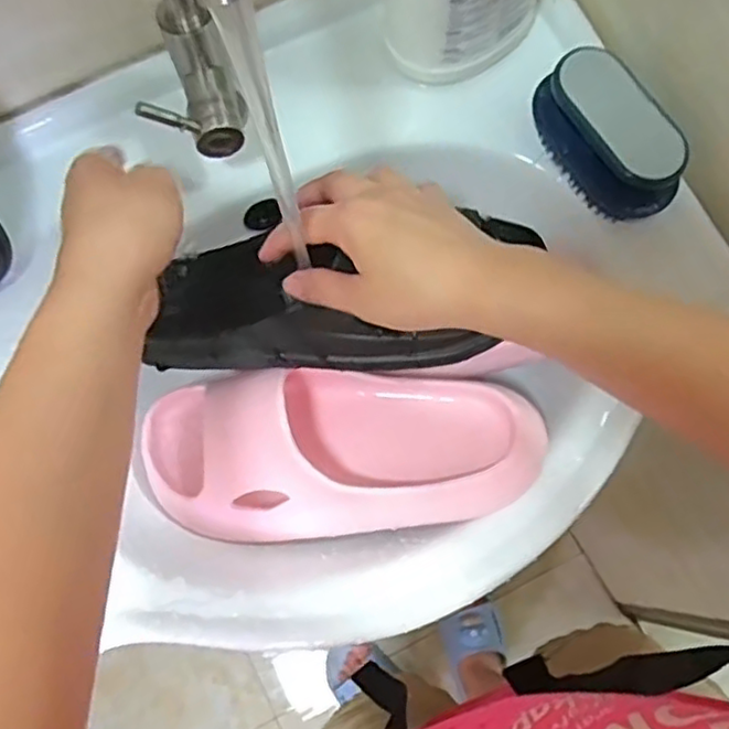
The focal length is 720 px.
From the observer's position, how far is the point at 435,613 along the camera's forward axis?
1.377 feet

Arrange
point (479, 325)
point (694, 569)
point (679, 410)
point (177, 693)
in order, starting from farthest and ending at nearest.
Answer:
point (177, 693) → point (694, 569) → point (479, 325) → point (679, 410)

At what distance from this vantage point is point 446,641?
1.163 meters

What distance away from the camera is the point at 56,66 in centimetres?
45.9

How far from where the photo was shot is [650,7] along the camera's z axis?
0.447 meters

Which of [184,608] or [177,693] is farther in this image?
[177,693]

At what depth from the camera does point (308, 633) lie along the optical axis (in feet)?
1.361

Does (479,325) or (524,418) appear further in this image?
(524,418)

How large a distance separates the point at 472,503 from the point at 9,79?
0.386 metres

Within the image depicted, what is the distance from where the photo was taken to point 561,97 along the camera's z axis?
0.440 m

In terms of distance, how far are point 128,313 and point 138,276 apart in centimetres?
1.6

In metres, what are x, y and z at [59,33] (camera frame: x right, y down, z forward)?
(-0.187, -0.203, 0.444)

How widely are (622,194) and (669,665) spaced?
271 millimetres

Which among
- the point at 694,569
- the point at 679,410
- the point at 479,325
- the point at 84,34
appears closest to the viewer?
the point at 679,410

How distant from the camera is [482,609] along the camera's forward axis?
3.749 ft

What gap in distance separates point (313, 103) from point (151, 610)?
347 mm

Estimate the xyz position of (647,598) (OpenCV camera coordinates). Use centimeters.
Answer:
(40.7, 33.6, 103.2)

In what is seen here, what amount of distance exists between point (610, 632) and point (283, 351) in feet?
1.426

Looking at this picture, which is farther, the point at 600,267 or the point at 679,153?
the point at 600,267

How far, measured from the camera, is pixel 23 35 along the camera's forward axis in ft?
1.422

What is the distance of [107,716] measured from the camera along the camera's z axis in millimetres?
1094

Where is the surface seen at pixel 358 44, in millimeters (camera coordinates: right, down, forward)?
(-4, -221, 500)

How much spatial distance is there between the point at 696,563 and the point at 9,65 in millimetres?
795
